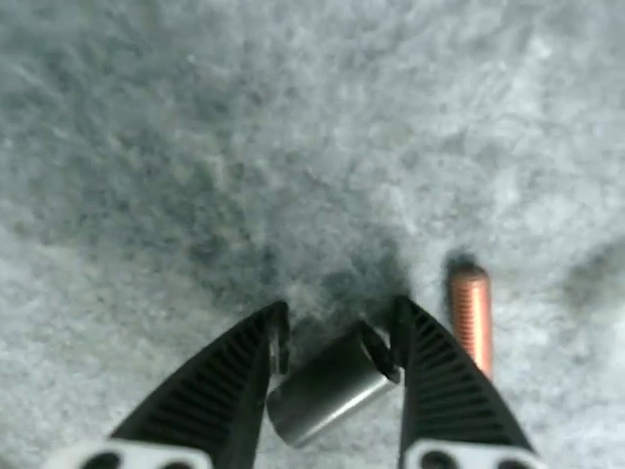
**How far away does the copper-coloured bolt at <471, 315> sit from the point where this was shot, in centimeters? Reply in plain English.**
The copper-coloured bolt at <471, 315> sits about 12.2 cm away.

**Find the distance between the sleeve at <332, 386> and the copper-coloured bolt at <471, 315>. Measure in centimeters. Reply in plain English.**
roughly 4.4 cm

**Is the spot at <454, 365> or is the sleeve at <332, 386> the farther one from the camera? Reply in plain English.**
The sleeve at <332, 386>, by depth.

**Compute the depth of the spot at <564, 419> in camera coordinates. Measure in centimeters. Reply in plain English.**
Approximately 14.5 cm.

